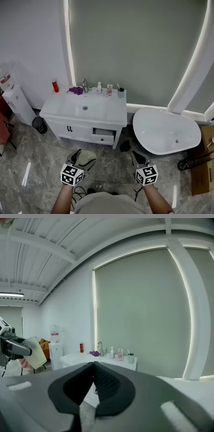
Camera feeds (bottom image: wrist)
Operator: Along the viewing direction, how far away is the surface at x=127, y=310?
A: 1.90 m
B: 5.52 m
C: 3.24 m
D: 1.11 m
Robot: D
Operator: Kindly provide the distance between the surface at x=127, y=310 and the surface at x=78, y=354.
A: 0.68 m
B: 1.12 m
C: 1.83 m
Robot: B
Operator: More than 0.87 m between the camera and the surface at x=90, y=343?
A: No
B: Yes
Robot: B
Operator: Tell me which of the surface at x=122, y=294 and the surface at x=52, y=270 is more distant from the lens.
A: the surface at x=52, y=270
B: the surface at x=122, y=294
Robot: A
Operator: How far away from the viewer does the surface at x=48, y=305 sit?
A: 2.40 m
B: 1.67 m
Robot: A
Operator: is the surface at x=78, y=354 closer than 0.53 m to the camera
A: No
B: Yes
Robot: A
Operator: Please compute the straight-line distance between the surface at x=48, y=305 and the surface at x=101, y=308.
A: 5.45 m
B: 2.71 m
Robot: B
